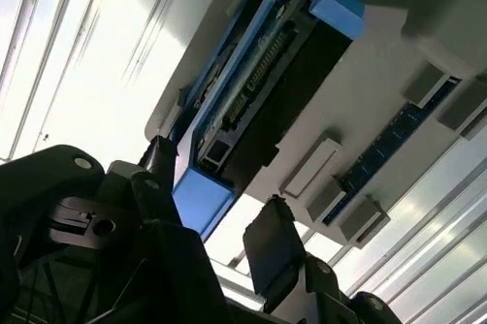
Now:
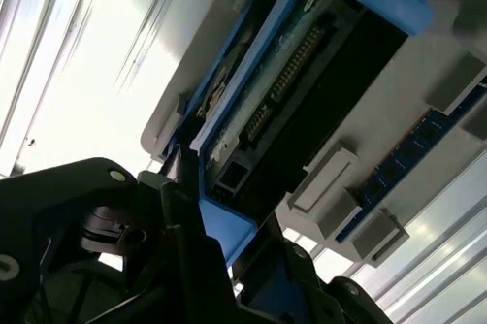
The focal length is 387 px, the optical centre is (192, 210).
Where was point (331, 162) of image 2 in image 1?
[318, 151]
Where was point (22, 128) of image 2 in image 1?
[37, 124]
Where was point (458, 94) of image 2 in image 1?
[429, 88]
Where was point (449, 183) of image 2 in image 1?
[428, 170]
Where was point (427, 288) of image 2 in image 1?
[412, 268]
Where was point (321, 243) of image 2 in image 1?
[312, 228]
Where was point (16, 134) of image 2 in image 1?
[32, 130]
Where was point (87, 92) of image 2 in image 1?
[96, 91]
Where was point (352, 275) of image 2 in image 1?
[343, 260]
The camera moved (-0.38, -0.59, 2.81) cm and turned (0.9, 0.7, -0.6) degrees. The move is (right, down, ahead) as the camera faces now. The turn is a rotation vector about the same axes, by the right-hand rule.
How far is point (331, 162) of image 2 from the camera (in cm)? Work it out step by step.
Match in image 1: (318, 151)
Lens distortion: small
Corrected for the turn = (318, 151) rotated by (-0.9, -0.7, 0.6) degrees = (313, 159)
Shift in x = 313 - 331 = -18 px
Pixels from centre = 313 - 192 = 121 px
Depth = (focal length · move right - pixels from centre · move ahead) / shift = (387 · (-0.38) - 121 · 2.81) / (-18) = (-147.06 - 340.01) / (-18) = -487.07 / (-18) = 27.1 cm
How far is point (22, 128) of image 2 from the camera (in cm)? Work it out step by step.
Match in image 1: (37, 124)
Lens distortion: small
Corrected for the turn = (37, 124) rotated by (-0.9, -0.7, 0.6) degrees = (33, 128)
Shift in x = 33 - 22 = 11 px
Pixels from centre = 33 - 192 = -159 px
Depth = (focal length · move right - pixels from centre · move ahead) / shift = (387 · (-0.38) - (-159) · 2.81) / 11 = (-147.06 - (-446.79)) / 11 = 299.73 / 11 = 27.2 cm
